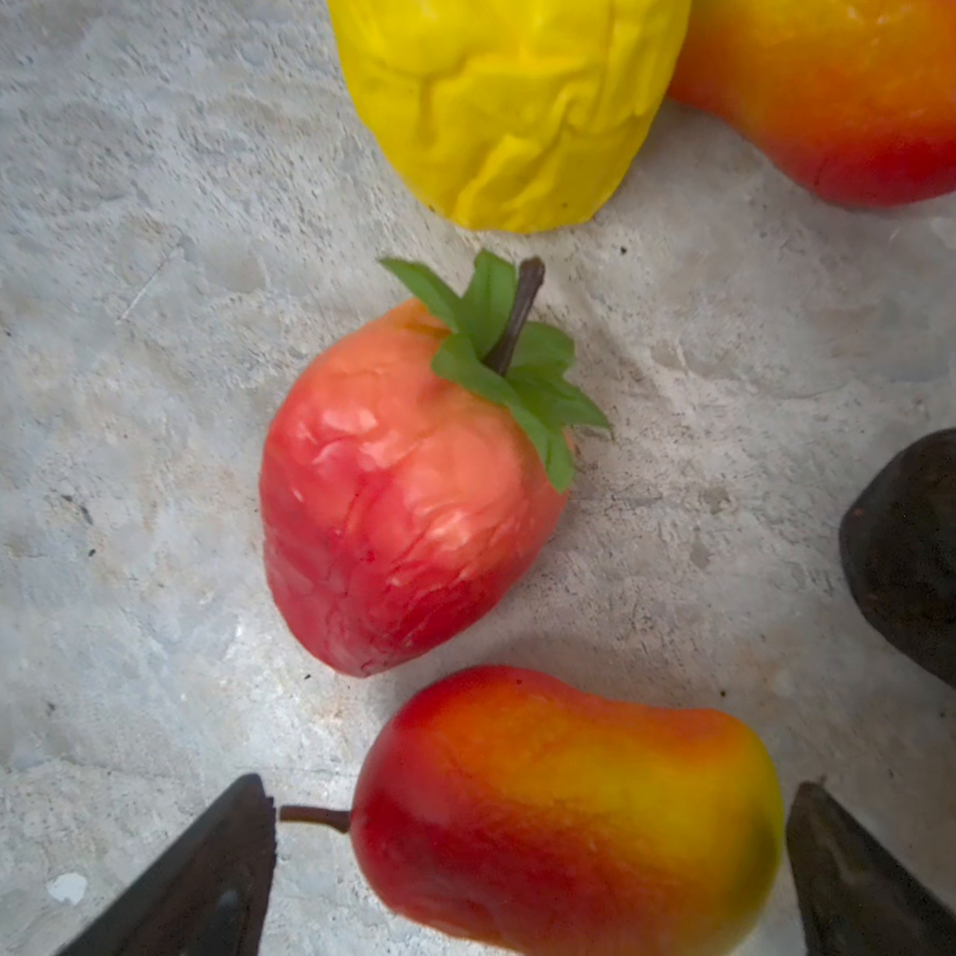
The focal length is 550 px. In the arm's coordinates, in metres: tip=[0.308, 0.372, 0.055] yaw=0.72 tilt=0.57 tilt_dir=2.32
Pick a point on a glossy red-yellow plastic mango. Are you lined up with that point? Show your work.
Glossy red-yellow plastic mango: pixel (569, 815)
Where the gripper would land: (551, 801)
Gap right in the picture ≈ 0.003 m
Gap up in the picture ≈ -0.001 m
Picture right, in the arm's axes = (cos(yaw), sin(yaw)) = (cos(0.72), sin(0.72)) = (0.752, 0.659)
Picture up, in the arm's axes = (-sin(yaw), cos(yaw)) = (-0.659, 0.752)
Move = gap right × picture right + gap up × picture up = 0.003 × (0.752, 0.659) + (-0.001) × (-0.659, 0.752) = (0.003, 0.001) m
New position = tip + move = (0.308, 0.372) + (0.003, 0.001) = (0.311, 0.373) m
Distance to move = √(0.003² + 0.001²) = 0.003 m
Lined up (within 0.02 m)? 0.003 < 0.02, so yes
